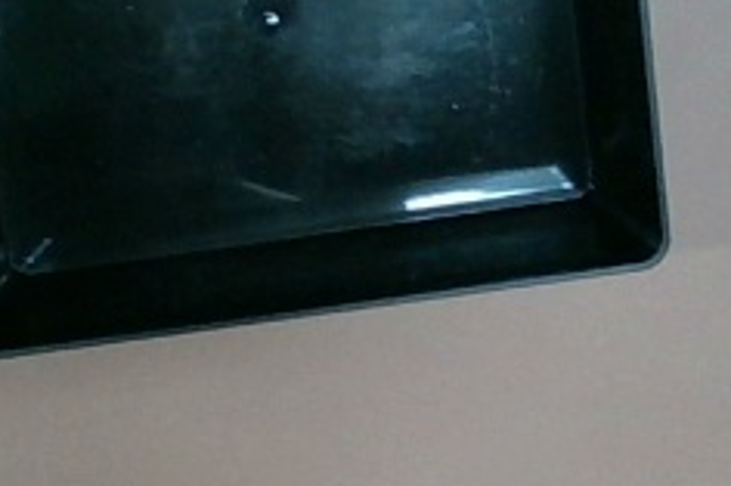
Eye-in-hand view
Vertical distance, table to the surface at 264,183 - 0.0 centimetres
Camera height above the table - 59.6 centimetres
